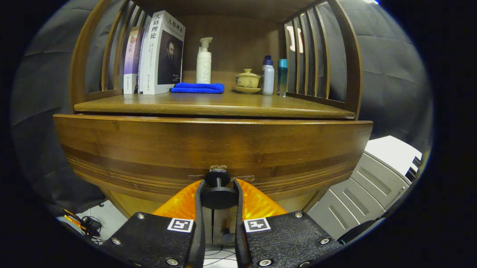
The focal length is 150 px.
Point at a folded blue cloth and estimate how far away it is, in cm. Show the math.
Position in the image: (197, 87)
Opposite edges: (171, 87), (223, 88)
Apparent size = sqrt((223 - 171)^2 + (88 - 87)^2) = 52 px
Physical size: about 13.8 cm
Distance = focal length * physical size / apparent size = 150 * 13.8 / 52 = 39.8 cm
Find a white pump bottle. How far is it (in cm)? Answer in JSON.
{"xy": [203, 62], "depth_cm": 38.8}
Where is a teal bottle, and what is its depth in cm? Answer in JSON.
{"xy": [282, 76], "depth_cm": 42.0}
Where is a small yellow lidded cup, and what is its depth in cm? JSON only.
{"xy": [247, 79], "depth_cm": 38.7}
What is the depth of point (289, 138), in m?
0.15
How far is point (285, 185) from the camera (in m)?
0.17
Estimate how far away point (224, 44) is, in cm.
46.7
